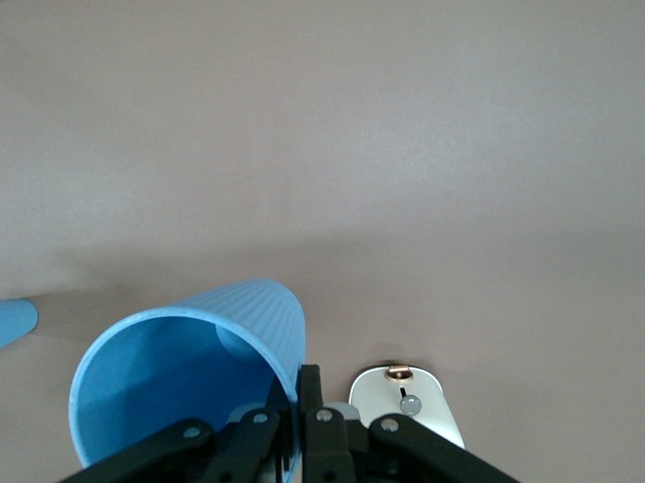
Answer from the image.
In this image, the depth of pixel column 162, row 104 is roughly 55.4 centimetres.
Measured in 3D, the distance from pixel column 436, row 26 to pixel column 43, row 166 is 59.9 centimetres.
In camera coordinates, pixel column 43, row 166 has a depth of 57.9 centimetres.
